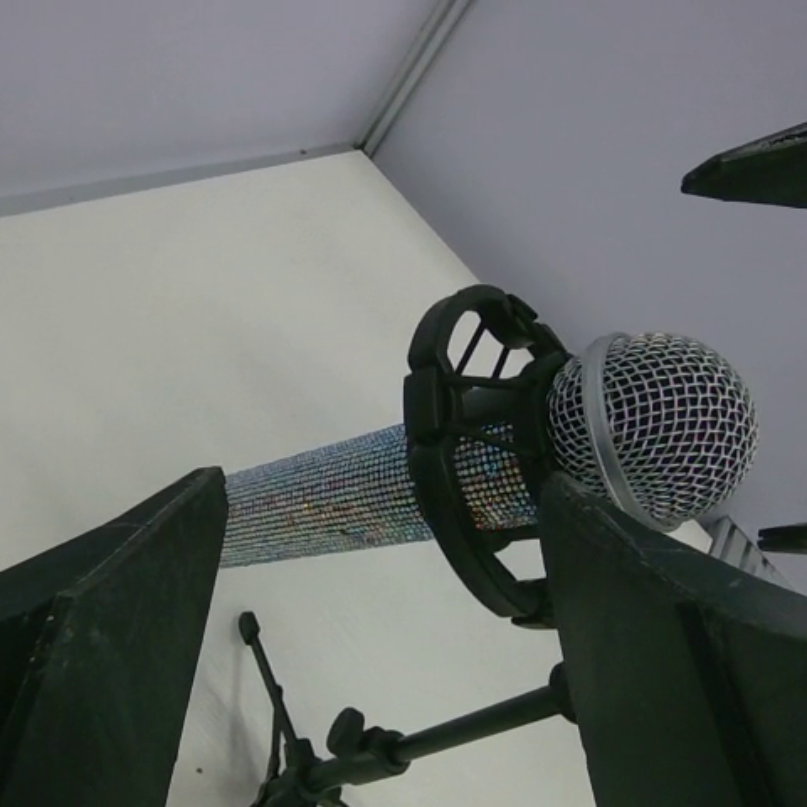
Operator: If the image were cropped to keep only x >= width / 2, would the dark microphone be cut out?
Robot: No
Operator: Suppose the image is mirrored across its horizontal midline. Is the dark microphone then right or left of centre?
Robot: Right
